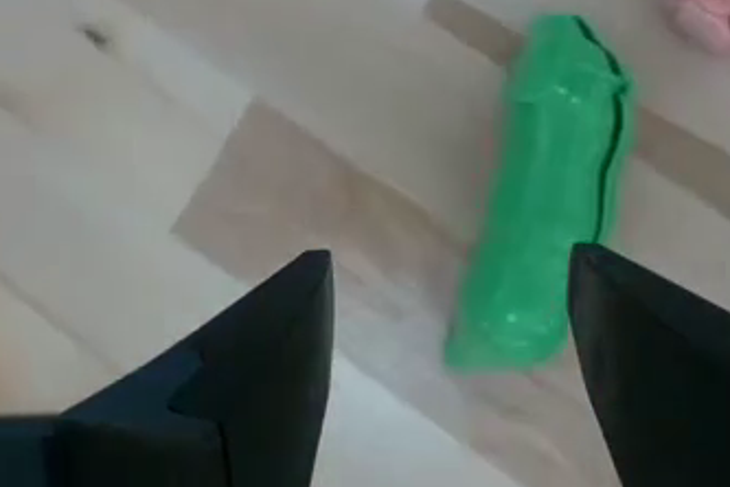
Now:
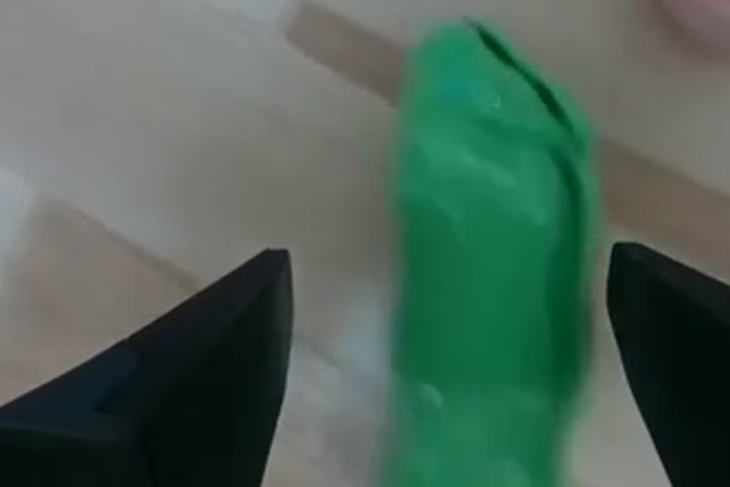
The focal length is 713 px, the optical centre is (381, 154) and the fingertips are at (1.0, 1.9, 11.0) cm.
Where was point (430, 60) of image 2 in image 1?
[540, 33]
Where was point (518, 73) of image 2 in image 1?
[596, 45]
